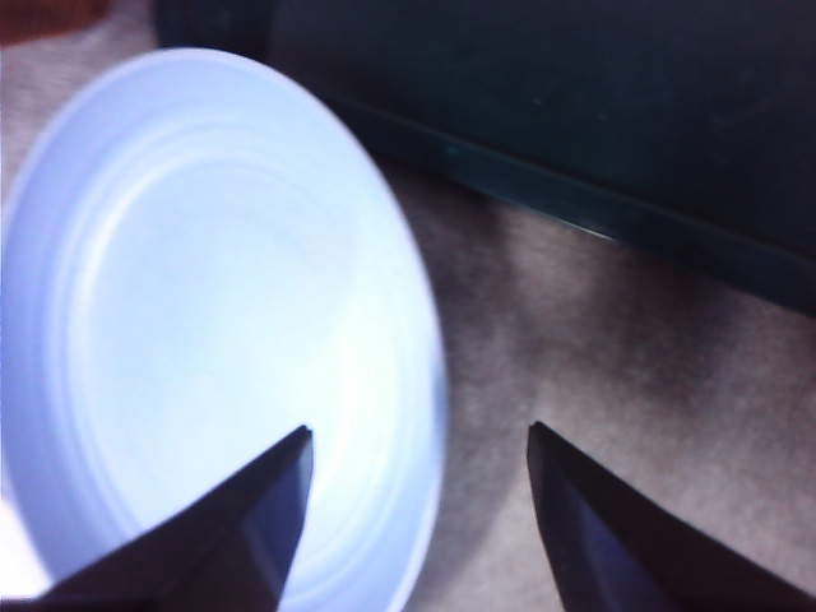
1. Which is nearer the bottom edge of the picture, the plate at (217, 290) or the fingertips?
the fingertips
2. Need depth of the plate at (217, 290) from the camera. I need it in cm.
20.0 cm
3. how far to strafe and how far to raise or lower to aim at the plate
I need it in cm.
left: 7.1 cm; up: 0.4 cm
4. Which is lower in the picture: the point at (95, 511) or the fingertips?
the point at (95, 511)
